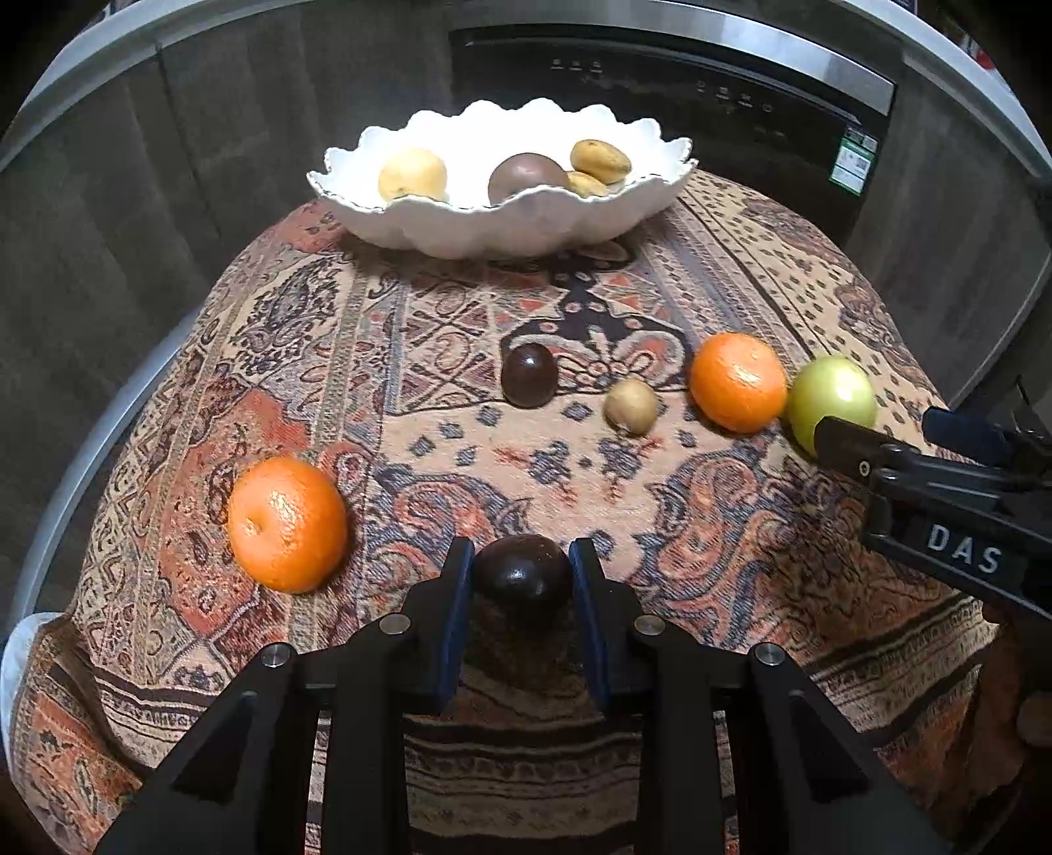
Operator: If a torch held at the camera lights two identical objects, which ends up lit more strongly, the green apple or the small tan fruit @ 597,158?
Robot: the green apple
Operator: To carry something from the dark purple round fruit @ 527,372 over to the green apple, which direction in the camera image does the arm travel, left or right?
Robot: right
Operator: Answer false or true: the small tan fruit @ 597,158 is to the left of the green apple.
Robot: true
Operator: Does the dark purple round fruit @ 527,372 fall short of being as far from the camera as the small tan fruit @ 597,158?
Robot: yes
